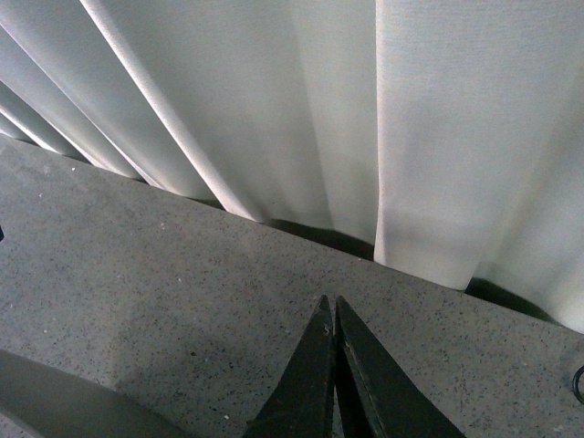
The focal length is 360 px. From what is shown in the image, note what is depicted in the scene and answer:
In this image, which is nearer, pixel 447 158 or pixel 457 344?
pixel 447 158

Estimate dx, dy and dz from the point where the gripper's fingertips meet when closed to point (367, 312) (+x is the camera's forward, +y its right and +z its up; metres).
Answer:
(0.247, 0.064, -0.063)

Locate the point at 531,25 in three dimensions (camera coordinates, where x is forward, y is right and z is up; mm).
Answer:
(137, 91, 75)

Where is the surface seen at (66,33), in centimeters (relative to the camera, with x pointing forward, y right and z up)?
(28.7, -18.1, 15.2)

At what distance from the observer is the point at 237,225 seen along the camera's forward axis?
1.427ft

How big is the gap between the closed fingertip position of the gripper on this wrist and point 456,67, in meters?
0.123

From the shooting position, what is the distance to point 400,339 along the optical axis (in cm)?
32.8

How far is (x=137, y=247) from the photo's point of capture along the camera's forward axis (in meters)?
0.448

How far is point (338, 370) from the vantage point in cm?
8.5

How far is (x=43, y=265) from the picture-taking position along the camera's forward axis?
0.464 metres

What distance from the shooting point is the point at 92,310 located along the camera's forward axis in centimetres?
41.0

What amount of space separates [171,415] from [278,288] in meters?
0.154

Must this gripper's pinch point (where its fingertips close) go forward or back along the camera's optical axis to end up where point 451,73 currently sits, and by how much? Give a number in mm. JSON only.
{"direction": "forward", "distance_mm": 59}

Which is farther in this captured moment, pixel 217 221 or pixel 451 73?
pixel 217 221

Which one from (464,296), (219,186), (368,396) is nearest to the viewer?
(368,396)

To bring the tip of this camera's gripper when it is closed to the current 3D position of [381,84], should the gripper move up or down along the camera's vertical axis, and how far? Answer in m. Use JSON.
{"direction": "up", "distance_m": 0.090}

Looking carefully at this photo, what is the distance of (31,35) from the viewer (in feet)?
0.966

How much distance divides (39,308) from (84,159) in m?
0.245

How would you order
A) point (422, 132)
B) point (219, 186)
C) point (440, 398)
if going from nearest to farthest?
1. point (422, 132)
2. point (440, 398)
3. point (219, 186)

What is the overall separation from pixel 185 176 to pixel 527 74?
1.208 ft

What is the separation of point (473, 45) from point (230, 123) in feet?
0.719

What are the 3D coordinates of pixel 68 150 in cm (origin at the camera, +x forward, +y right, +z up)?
(56.5, -35.1, 11.5)

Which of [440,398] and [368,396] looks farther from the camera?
[440,398]

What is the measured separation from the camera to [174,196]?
1.583ft

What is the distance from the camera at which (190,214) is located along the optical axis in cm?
46.0

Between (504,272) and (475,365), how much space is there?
0.109 metres

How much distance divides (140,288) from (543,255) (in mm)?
406
